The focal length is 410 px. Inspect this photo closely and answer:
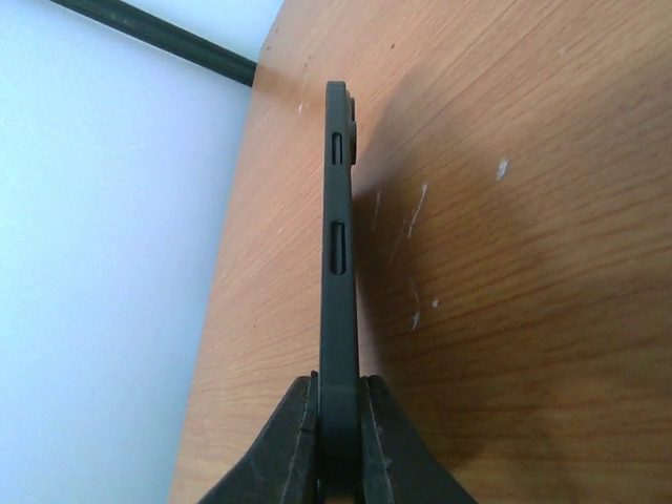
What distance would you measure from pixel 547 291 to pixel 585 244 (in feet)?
0.045

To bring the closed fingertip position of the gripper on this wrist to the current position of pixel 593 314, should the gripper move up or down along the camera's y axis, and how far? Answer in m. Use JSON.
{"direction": "up", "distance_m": 0.022}

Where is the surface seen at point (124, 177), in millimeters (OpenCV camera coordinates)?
(-284, -103, 557)

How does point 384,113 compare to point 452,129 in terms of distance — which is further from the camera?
point 384,113

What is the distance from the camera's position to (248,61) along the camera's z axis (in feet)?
2.212

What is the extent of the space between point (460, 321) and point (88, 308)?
49.7cm

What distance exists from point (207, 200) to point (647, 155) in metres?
0.580

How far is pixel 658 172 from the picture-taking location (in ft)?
0.267

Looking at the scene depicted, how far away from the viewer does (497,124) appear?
12.6cm

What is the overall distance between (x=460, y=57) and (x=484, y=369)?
11.4 centimetres

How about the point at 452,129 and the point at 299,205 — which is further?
the point at 299,205

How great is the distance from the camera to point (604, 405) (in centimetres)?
8.0

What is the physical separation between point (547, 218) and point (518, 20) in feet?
0.234

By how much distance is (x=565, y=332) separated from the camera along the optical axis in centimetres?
9.1

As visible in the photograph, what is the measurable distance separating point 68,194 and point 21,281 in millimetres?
121

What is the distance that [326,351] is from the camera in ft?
0.271

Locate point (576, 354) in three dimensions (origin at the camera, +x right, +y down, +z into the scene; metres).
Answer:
(0.052, 0.022, 0.087)

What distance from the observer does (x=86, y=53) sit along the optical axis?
58.5cm

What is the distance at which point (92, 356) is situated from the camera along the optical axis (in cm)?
47.4

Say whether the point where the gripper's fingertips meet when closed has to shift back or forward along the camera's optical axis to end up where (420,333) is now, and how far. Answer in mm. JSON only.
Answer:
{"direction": "forward", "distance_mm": 39}

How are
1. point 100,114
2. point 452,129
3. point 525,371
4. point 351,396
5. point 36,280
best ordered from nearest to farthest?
point 351,396, point 525,371, point 452,129, point 36,280, point 100,114

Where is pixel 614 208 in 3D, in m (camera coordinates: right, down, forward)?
(0.061, -0.010, 0.088)

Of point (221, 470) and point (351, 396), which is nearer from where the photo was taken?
point (351, 396)

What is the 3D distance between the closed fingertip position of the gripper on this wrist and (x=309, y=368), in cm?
11.0

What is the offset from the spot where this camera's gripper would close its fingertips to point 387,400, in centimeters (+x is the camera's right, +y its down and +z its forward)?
(0.9, -0.7, -1.7)

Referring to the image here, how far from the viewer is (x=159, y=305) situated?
0.527m

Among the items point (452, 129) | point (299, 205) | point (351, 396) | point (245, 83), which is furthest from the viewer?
point (245, 83)
